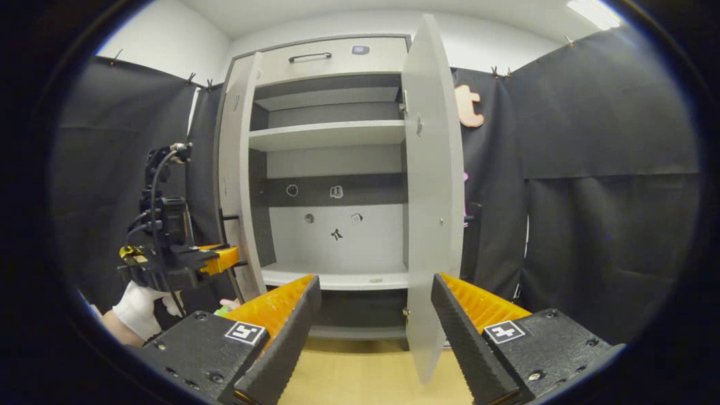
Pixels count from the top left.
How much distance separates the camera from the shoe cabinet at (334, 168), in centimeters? 76.7 cm
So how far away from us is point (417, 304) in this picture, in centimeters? 40.8 cm
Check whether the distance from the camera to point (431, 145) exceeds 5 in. yes
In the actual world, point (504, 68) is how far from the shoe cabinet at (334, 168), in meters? 1.332 m
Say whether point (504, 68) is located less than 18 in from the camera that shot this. no
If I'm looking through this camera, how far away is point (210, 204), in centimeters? 97.0 cm
